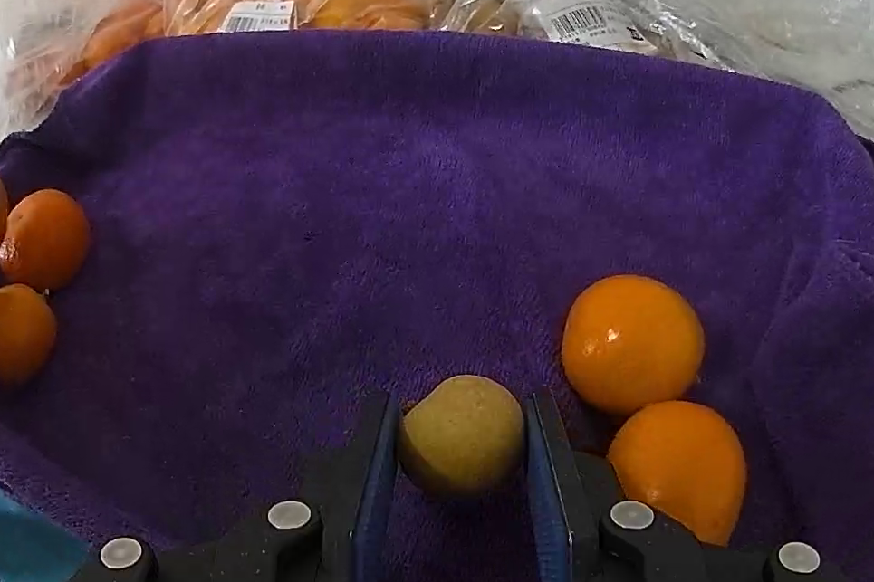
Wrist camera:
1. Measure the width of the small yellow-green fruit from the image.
about 2.7 centimetres
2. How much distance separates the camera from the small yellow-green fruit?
about 10.6 centimetres
